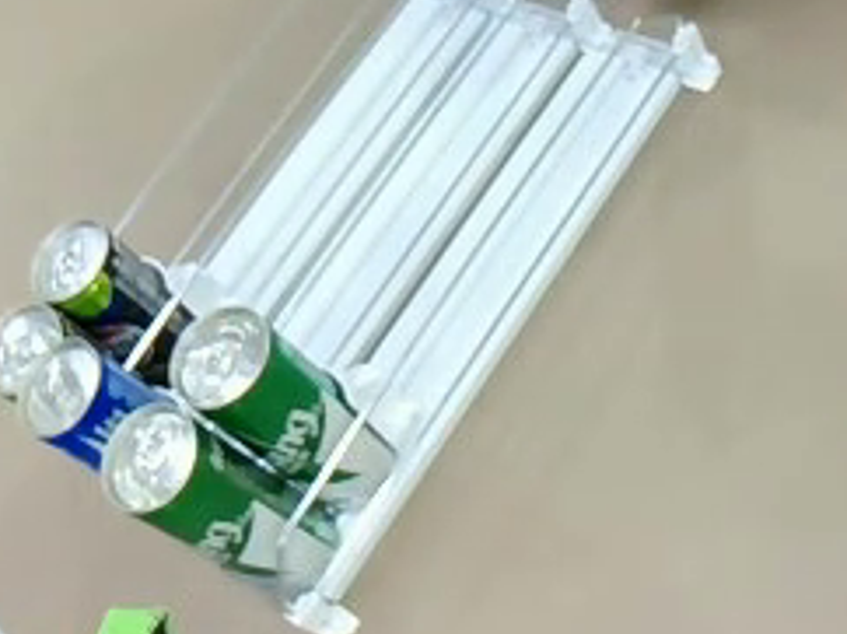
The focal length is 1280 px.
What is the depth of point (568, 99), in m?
0.74
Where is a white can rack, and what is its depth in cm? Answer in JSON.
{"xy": [397, 222], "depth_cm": 73.2}
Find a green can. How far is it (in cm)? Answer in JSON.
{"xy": [232, 369], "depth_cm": 54.4}
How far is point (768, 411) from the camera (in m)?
0.60
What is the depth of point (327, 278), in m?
0.73
